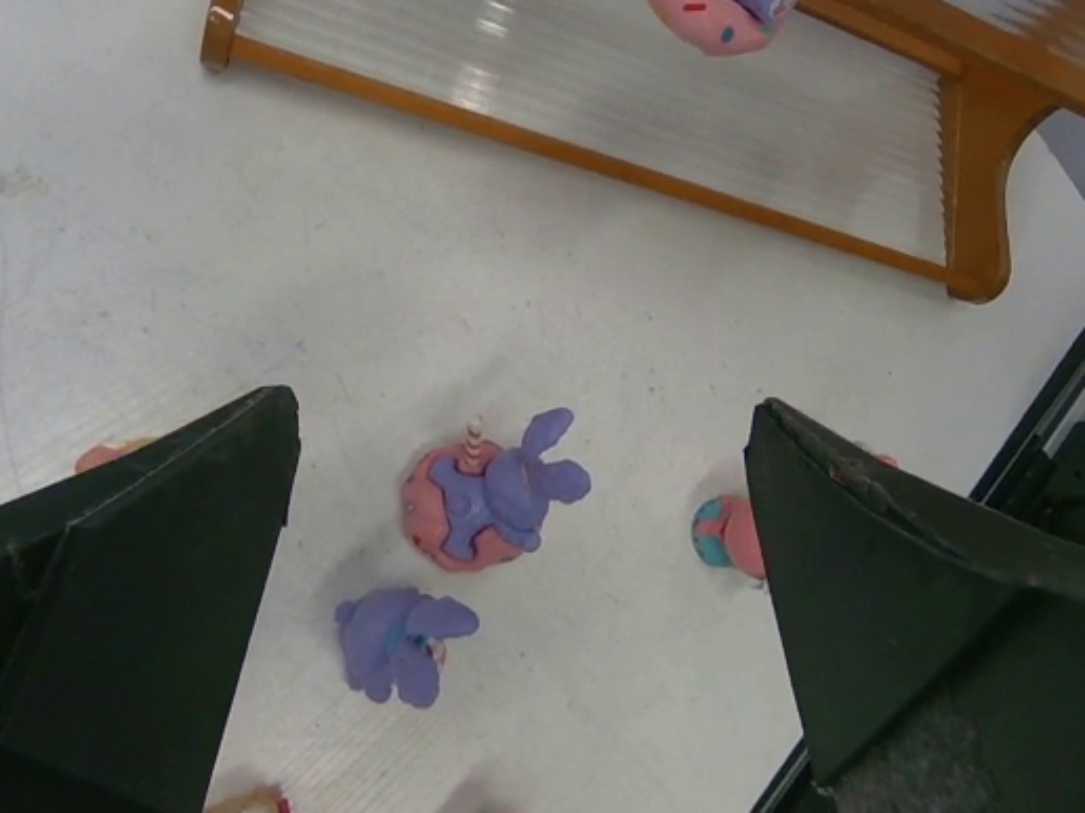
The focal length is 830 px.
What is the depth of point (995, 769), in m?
0.069
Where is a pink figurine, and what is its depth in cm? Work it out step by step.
Position in the image: (478, 498)
Opposite edges: (475, 420), (512, 558)
Span in pixels = √((512 − 475)² + (558 − 420)²) = 143 px
Physical span ≈ 6.6 cm
Depth = focal length × physical span / span in pixels = 830 × 6.6 / 143 = 38.3 cm
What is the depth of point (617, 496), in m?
0.419
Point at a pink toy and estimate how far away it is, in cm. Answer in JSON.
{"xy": [692, 9], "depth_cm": 24.9}
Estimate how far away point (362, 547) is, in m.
0.361
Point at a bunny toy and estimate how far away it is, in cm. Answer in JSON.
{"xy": [394, 629], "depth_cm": 30.5}
